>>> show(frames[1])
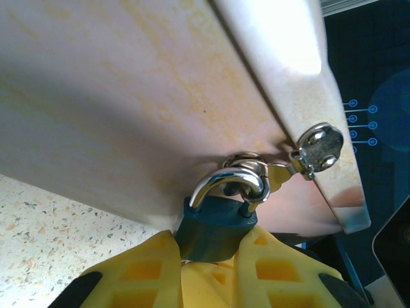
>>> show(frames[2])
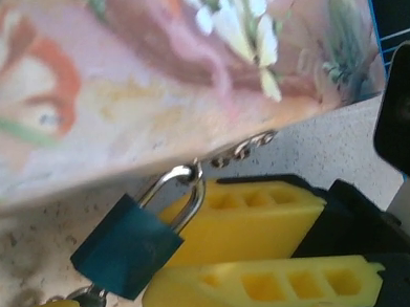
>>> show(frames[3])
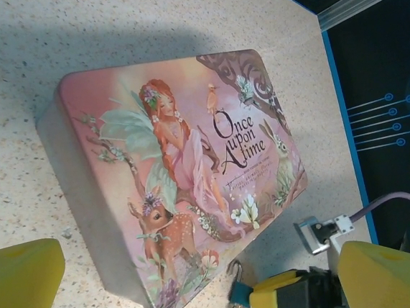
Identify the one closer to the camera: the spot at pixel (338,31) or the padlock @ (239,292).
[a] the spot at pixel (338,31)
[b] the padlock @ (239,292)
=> [b]
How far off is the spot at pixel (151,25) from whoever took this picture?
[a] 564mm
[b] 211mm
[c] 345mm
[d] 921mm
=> [c]
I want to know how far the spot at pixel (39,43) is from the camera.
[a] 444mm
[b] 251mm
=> [b]
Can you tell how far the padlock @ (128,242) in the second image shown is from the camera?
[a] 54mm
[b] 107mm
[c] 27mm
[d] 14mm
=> [b]
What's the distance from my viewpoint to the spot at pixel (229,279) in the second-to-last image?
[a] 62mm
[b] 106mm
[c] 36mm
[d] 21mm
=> [b]
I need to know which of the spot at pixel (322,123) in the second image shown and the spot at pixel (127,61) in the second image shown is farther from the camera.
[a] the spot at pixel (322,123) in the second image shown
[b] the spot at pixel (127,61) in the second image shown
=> [a]
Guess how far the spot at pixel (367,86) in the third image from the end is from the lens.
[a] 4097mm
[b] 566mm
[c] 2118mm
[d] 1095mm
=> [b]
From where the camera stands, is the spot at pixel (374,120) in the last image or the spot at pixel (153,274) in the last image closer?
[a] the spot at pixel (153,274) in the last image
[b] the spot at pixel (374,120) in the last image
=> [a]
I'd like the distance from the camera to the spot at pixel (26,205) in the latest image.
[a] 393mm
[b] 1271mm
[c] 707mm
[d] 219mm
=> [d]
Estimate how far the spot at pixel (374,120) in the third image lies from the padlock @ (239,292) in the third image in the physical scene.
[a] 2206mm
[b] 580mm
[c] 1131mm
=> [b]
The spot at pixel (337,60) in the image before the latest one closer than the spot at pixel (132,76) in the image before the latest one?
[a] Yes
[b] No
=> [b]
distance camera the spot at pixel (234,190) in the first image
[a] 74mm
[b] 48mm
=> [a]
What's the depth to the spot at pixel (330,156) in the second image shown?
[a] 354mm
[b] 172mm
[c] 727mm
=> [a]
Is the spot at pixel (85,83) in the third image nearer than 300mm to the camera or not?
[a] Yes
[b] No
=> [a]
